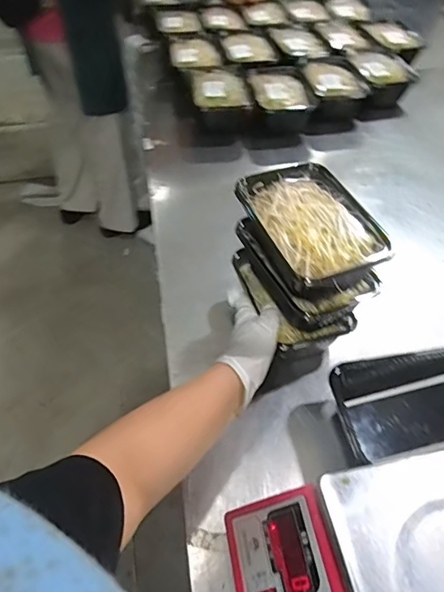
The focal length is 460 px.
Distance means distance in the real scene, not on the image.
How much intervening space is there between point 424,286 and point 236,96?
532 mm

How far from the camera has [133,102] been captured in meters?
1.38

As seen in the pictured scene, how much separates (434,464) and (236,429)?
223 millimetres

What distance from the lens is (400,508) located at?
15.72 inches

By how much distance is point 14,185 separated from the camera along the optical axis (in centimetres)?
210.4

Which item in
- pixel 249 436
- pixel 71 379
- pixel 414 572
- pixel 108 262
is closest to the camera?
pixel 414 572

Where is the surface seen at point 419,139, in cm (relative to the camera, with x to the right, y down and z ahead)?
(41.8, -33.1, 97.5)

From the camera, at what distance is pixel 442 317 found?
2.204 ft

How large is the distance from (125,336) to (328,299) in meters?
1.10

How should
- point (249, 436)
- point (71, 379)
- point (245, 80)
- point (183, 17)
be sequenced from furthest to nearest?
point (71, 379) → point (183, 17) → point (245, 80) → point (249, 436)

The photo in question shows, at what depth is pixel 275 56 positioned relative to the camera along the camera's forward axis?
3.522ft

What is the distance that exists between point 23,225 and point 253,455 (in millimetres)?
1734

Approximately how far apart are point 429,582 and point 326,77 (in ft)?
3.10

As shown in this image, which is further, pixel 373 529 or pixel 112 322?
pixel 112 322

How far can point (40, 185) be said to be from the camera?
2.04 m

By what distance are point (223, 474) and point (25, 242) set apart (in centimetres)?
165.9

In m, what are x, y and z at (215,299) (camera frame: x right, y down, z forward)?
(-0.009, 0.005, 0.686)

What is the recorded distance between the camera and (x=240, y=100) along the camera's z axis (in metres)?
0.92

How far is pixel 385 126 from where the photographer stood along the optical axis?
1006 millimetres

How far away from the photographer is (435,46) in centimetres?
180.3

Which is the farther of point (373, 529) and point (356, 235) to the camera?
point (356, 235)

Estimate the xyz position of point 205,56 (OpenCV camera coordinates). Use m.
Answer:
(-0.038, -0.543, 1.042)

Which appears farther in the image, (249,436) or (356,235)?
(249,436)
